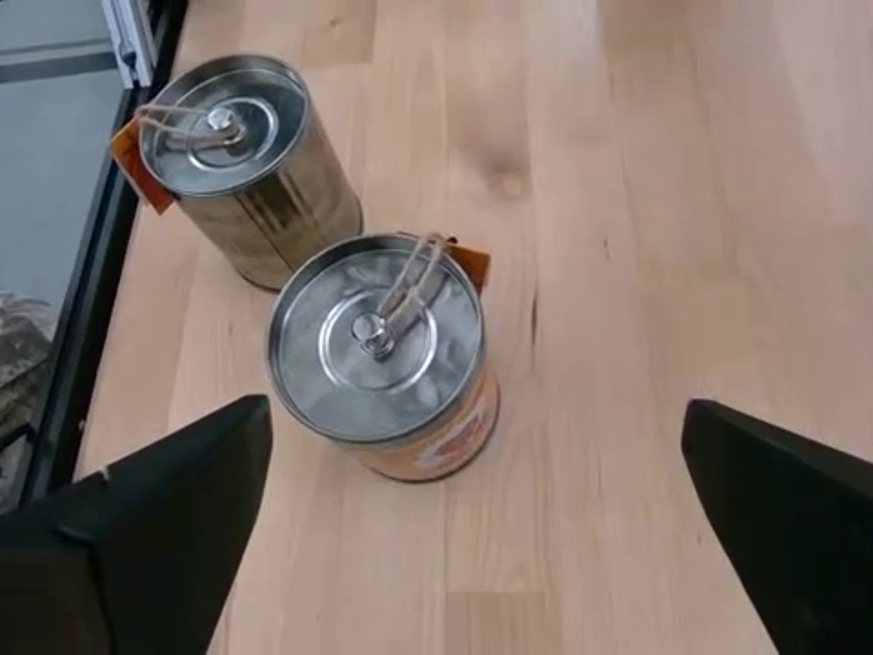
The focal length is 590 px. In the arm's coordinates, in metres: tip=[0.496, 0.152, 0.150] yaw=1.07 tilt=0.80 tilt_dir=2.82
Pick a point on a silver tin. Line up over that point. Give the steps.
Silver tin: pixel (255, 181)
Going straight down, the gripper lands at: (521, 521)
Gap right in the picture: about -0.094 m
Gap up in the picture: about 0.121 m
Picture right, in the arm's axes = (cos(yaw), sin(yaw)) = (cos(1.07), sin(1.07)) = (0.480, 0.877)
Picture up, in the arm's axes = (-sin(yaw), cos(yaw)) = (-0.877, 0.480)
Move = gap right * picture right + gap up * picture up = -0.094 * (0.480, 0.877) + 0.121 * (-0.877, 0.480) = (-0.151, -0.024) m
Target = tip + move = (0.496, 0.152) + (-0.151, -0.024) = (0.345, 0.128) m
Distance to move = sqrt((-0.151)^2 + (-0.024)^2) = 0.153 m
Lined up to begin with (within 0.02 m)? 0.153 >= 0.02, so no
